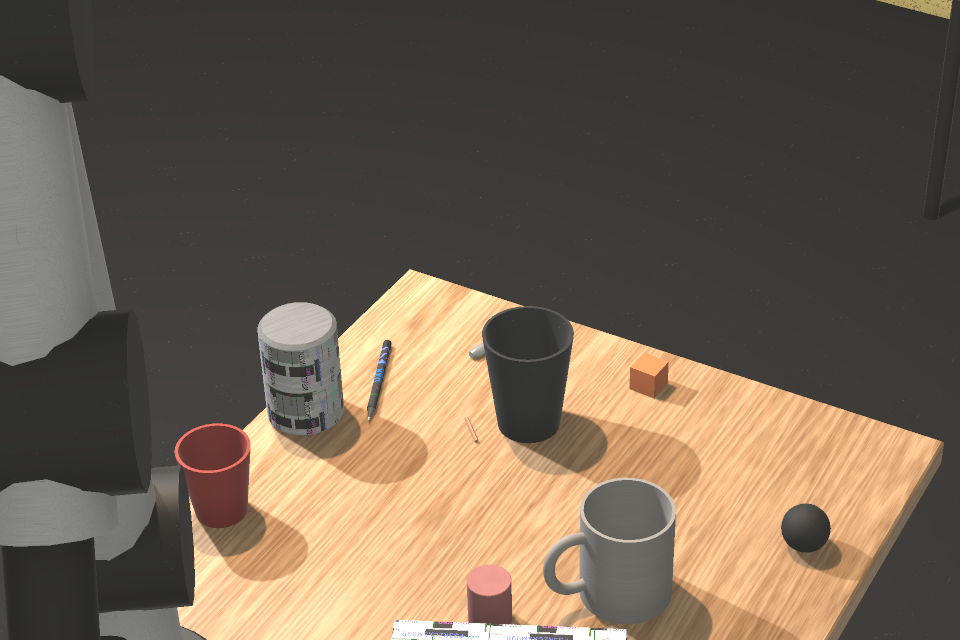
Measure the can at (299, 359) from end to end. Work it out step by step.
Real span ≈ 12.6 cm
Opposite edges: (294, 303), (307, 435)
Span in the image = √((307 - 294)² + (435 - 303)²) = 133 px
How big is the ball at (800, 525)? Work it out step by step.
Real span ≈ 4.2 cm
Opposite edges: (783, 517), (827, 539)
Span in the image = √((827 - 783)² + (539 - 517)²) = 49 px
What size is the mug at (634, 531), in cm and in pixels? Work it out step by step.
Real span ≈ 12.1 cm
Opposite edges: (589, 610), (660, 487)
Span in the image = √((660 - 589)² + (610 - 487)²) = 142 px
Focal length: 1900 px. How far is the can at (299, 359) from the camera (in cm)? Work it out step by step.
Distance from the camera = focal length · real span / span in the image = 1900 · 12.6 / 133 = 180.0 cm
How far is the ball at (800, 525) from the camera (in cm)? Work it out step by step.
Distance from the camera = focal length · real span / span in the image = 1900 · 4.2 / 49 = 162.9 cm
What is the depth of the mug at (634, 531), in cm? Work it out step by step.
Distance from the camera = focal length · real span / span in the image = 1900 · 12.1 / 142 = 161.9 cm
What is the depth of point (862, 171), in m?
3.516
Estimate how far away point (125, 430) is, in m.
1.042
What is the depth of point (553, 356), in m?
1.727
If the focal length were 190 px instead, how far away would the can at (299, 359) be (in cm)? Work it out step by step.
Distance from the camera = focal length · real span / span in the image = 190 · 12.6 / 133 = 18.0 cm
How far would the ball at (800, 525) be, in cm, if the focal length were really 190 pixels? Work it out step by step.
Distance from the camera = focal length · real span / span in the image = 190 · 4.2 / 49 = 16.3 cm
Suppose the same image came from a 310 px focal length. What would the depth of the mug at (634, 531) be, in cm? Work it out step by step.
Distance from the camera = focal length · real span / span in the image = 310 · 12.1 / 142 = 26.4 cm
